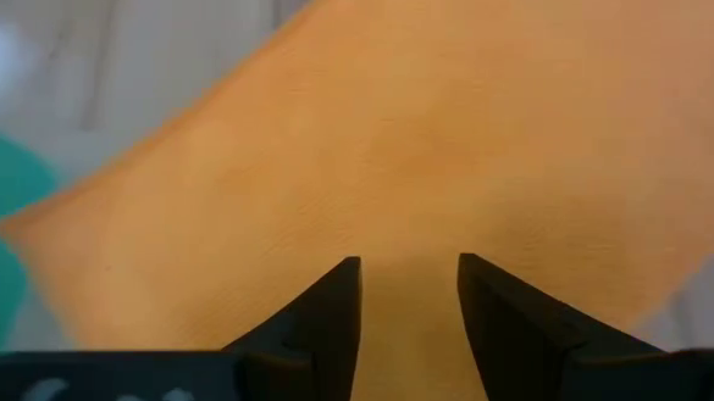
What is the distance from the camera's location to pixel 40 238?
0.152 metres

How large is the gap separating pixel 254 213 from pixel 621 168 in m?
0.119

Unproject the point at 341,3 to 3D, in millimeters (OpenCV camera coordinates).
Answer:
(-6, -77, 155)

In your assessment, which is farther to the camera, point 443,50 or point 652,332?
point 443,50

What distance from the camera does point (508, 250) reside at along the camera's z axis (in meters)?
0.116

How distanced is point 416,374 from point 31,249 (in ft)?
0.489

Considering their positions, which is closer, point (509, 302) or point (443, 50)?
point (509, 302)

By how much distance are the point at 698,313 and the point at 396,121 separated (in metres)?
0.103

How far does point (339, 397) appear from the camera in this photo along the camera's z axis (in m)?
0.077

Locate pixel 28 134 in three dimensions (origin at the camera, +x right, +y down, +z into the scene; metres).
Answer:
(-0.138, -0.028, 0.169)

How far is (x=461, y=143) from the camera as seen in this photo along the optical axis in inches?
5.06

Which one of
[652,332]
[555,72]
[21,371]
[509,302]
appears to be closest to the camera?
[21,371]

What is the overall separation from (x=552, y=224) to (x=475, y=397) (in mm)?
55

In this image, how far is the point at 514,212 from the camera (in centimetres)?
11.9

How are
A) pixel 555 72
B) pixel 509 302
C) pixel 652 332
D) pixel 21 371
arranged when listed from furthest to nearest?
pixel 555 72, pixel 652 332, pixel 509 302, pixel 21 371

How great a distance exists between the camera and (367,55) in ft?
0.473

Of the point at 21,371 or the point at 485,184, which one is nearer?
the point at 21,371

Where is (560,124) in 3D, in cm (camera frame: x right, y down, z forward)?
(6.6, -2.4, 12.5)

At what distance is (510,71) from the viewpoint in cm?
13.3

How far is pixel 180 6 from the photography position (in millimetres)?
173

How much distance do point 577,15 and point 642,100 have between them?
0.038 meters

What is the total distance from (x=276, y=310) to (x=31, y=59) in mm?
166

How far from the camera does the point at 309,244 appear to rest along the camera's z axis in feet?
0.426
